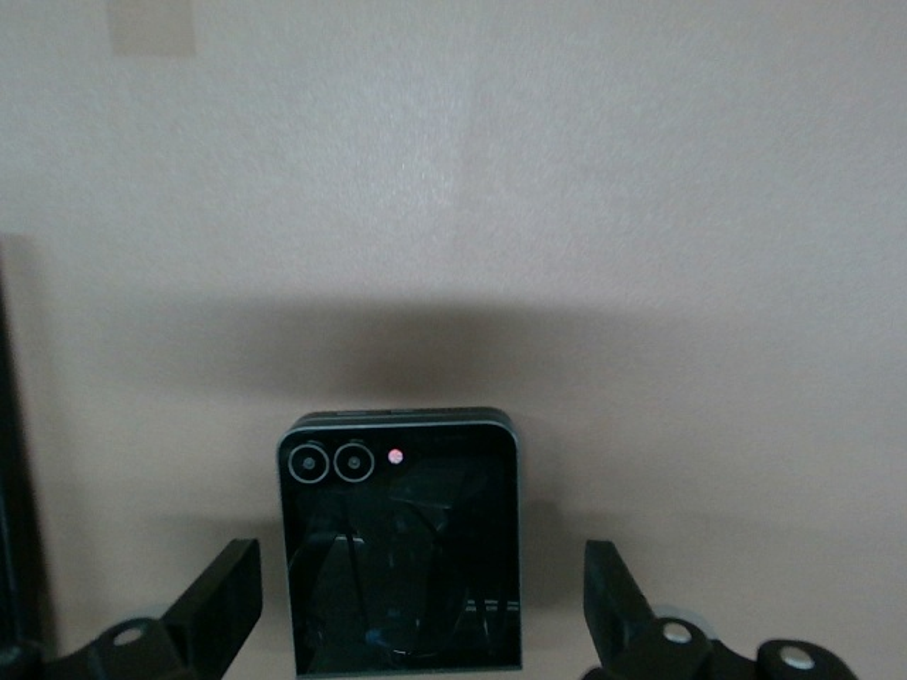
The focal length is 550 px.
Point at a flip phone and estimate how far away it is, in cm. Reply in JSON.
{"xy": [400, 554], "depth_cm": 15.8}
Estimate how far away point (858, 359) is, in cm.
17.2
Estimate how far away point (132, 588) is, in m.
0.180
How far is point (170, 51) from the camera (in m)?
0.153
